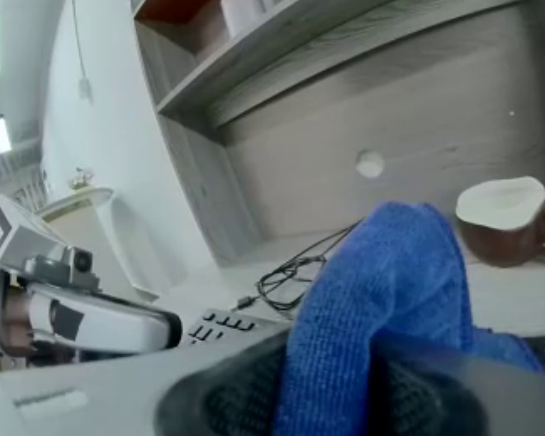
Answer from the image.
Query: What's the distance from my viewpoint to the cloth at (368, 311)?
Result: ~0.079 m
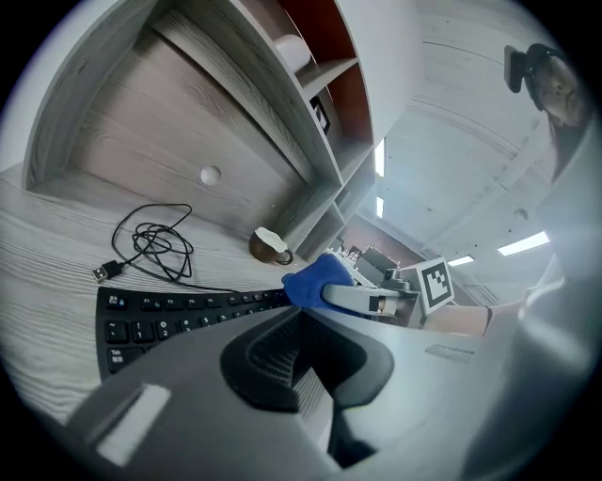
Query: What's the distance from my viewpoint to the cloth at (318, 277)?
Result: ~0.203 m
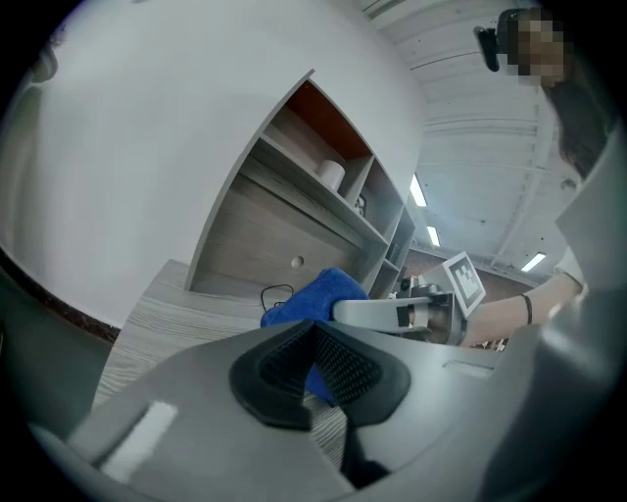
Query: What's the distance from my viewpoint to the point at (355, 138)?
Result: ~0.390 m
